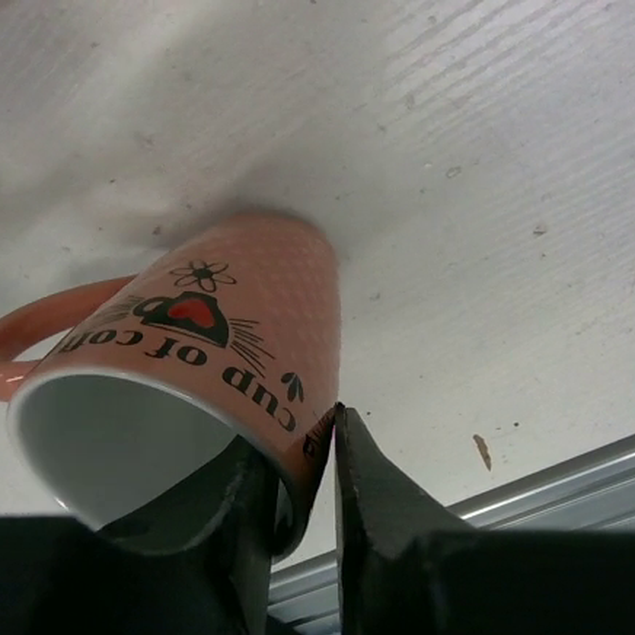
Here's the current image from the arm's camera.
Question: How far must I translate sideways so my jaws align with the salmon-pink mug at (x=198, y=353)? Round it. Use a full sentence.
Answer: The lateral move that lines the hand up with the salmon-pink mug at (x=198, y=353) is 2 cm left.

